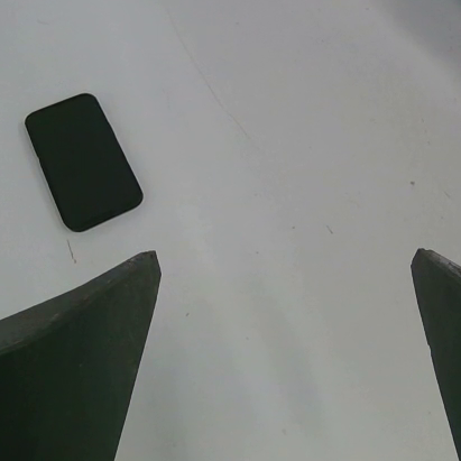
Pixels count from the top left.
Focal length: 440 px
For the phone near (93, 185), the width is 7.4 centimeters.
